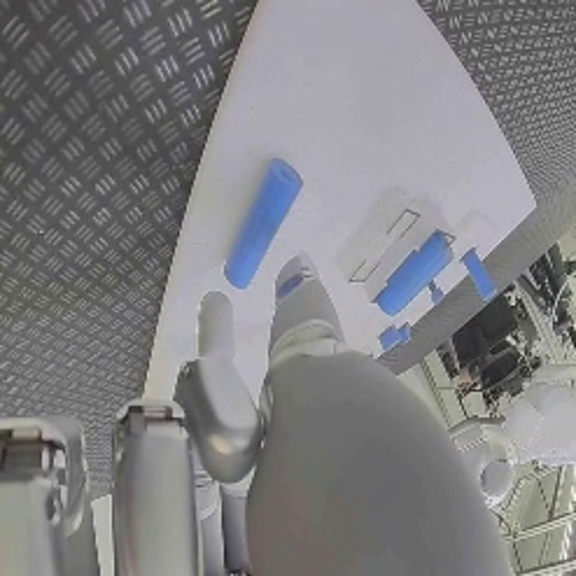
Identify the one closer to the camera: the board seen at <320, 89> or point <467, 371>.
board seen at <320, 89>
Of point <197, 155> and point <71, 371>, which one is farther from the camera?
point <71, 371>
